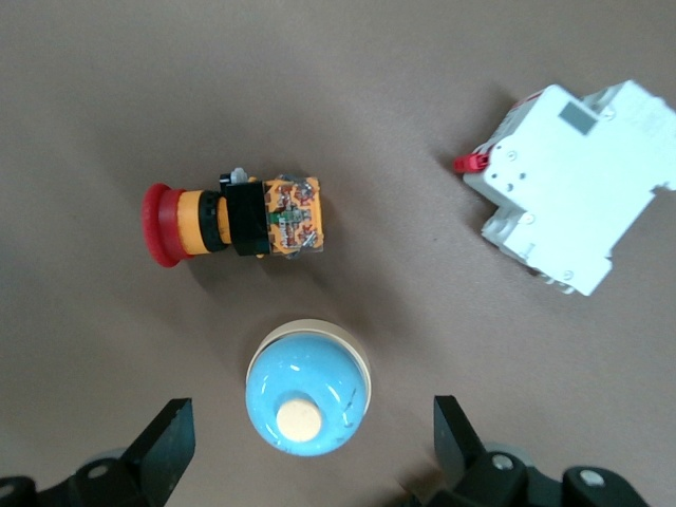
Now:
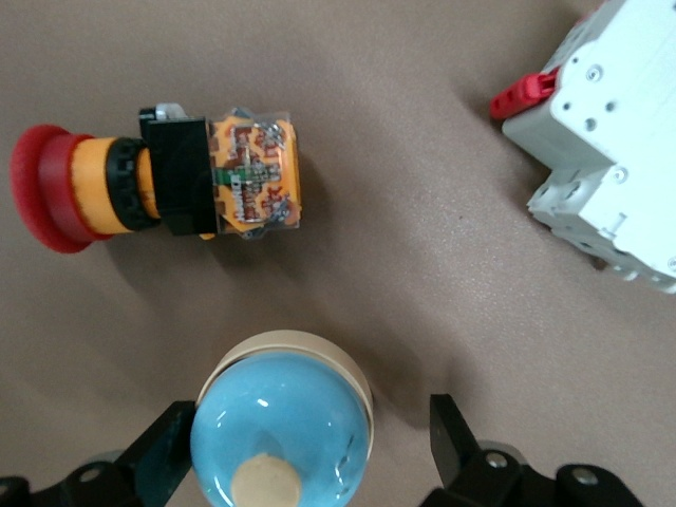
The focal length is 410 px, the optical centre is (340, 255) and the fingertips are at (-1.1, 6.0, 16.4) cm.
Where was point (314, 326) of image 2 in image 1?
[330, 313]
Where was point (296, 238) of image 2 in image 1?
[319, 255]
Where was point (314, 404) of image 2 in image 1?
[329, 369]
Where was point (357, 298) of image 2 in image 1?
[361, 295]
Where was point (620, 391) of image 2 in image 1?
[550, 361]
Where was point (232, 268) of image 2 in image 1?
[274, 275]
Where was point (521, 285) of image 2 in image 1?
[478, 287]
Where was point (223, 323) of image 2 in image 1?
[266, 311]
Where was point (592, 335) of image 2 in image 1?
[528, 322]
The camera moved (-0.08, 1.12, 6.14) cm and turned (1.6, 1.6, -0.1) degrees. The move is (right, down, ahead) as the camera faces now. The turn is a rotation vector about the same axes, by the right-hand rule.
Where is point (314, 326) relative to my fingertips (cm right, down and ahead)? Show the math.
In image 1: (330, 313)
Lens distortion: small
With the camera's turn undone = (330, 313) rotated by (-1.6, -1.6, 0.1) degrees = (318, 325)
Parallax in x = 318 − 314 = 4 px, too small to triangulate
Depth ≈ 14.9 cm
Right of the camera = (x − centre x) × depth ÷ focal length = (314 − 340) × 14.9 ÷ 410 = -0.9 cm
Down from the camera = (y − centre y) × depth ÷ focal length = (326 − 255) × 14.9 ÷ 410 = 2.6 cm
From the fingertips = (right, down, depth) − fingertips = (-0.9, 2.6, 14.9) − (-1.1, 6.0, 16.4) = (0.2, -3.4, -1.5) cm
Between the fingers? no
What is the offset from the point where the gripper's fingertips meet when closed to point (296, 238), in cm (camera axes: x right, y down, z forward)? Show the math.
In image 1: (319, 255)
Lens distortion: small
With the camera's turn undone = (319, 255) rotated by (-1.6, -1.6, 0.1) degrees = (307, 266)
Parallax in y = 266 − 238 = 28 px
Pixels from centre = 266 − 255 = 11 px
Depth = (focal length × move down − pixels from centre × move ahead) ÷ parallax = (410 × 1.12 − 11 × 6.14) ÷ 28 = (459.2 − 67.54) ÷ 28 = 391.66 ÷ 28 = 14.0 cm
Right of the camera = (x − centre x) × depth ÷ focal length = (296 − 340) × 14.0 ÷ 410 = -1.5 cm
Down from the camera = (y − centre y) × depth ÷ focal length = (238 − 255) × 14.0 ÷ 410 = -0.6 cm
From the fingertips = (right, down, depth) − fingertips = (-1.5, -0.6, 14.0) − (-1.1, 6.0, 16.4) = (-0.4, -6.6, -2.4) cm
Between the fingers? no
